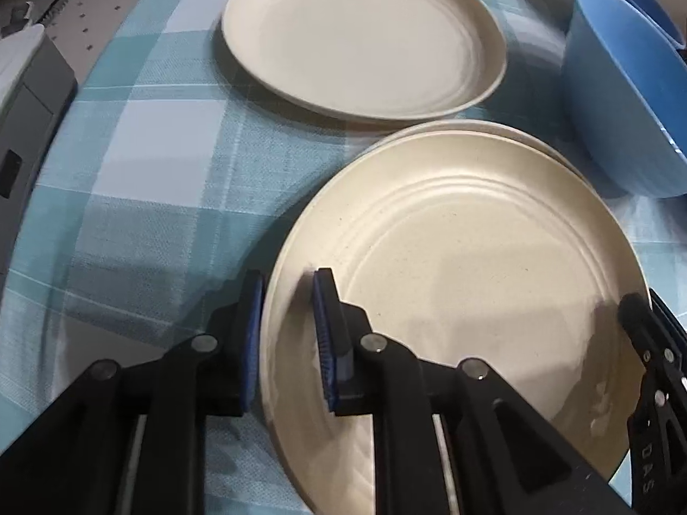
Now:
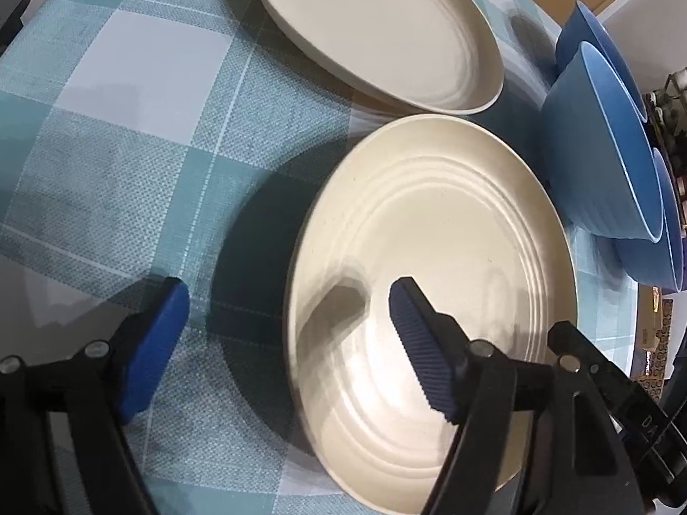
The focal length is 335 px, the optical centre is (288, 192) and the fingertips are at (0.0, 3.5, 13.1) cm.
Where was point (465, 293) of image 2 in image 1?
[501, 302]
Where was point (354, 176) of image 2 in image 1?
[339, 216]
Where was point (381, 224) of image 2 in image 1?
[382, 257]
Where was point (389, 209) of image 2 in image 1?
[390, 240]
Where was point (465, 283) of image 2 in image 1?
[500, 294]
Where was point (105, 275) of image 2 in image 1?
[144, 323]
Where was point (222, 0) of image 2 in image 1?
[214, 68]
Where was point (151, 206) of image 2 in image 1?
[174, 264]
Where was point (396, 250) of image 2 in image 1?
[403, 281]
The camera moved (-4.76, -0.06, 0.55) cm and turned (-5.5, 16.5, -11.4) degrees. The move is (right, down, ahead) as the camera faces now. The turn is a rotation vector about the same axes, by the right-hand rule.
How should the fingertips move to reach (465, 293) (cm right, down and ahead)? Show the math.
Match in image 1: (501, 302)
Lens distortion: significant, but it mostly cancels in the depth
With the camera's turn undone = (501, 302) rotated by (5.5, -16.5, 11.4) degrees = (362, 282)
Disparity in x = 362 − 465 = -103 px
Pixels from centre = 362 − 288 = 74 px
Depth = (focal length × move right − pixels from centre × move ahead) / disparity = (335 × (-4.76) − 74 × 0.55) / (-103) = (-1594.6 − 40.7) / (-103) = -1635.3 / (-103) = 15.9 cm
Right of the camera ≈ 9.7 cm
Down from the camera ≈ 5.5 cm
From the fingertips = (right, down, depth) − fingertips = (9.7, 5.5, 15.9) − (0.0, 3.5, 13.1) = (9.7, 2.0, 2.8) cm
If I closed now, would that point be between the fingertips? no
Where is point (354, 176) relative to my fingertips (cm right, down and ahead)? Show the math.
Match in image 1: (339, 216)
Lens distortion: small
With the camera's turn undone = (339, 216) rotated by (5.5, -16.5, 11.4) degrees = (240, 184)
Disparity in x = 240 − 354 = -114 px
Pixels from centre = 240 − 288 = -48 px
Depth = (focal length × move right − pixels from centre × move ahead) / disparity = (335 × (-4.76) − (-48) × 0.55) / (-114) = (-1594.6 − (-26.4)) / (-114) = -1568.2 / (-114) = 13.8 cm
Right of the camera = (x − centre x) × depth / focal length = (354 − 288) × 13.8 / 335 = 2.7 cm
Down from the camera = (y − centre y) × depth / focal length = (176 − 192) × 13.8 / 335 = -0.7 cm
From the fingertips = (right, down, depth) − fingertips = (2.7, -0.7, 13.8) − (0.0, 3.5, 13.1) = (2.7, -4.2, 0.7) cm
If I closed now, would that point be between the fingertips? no
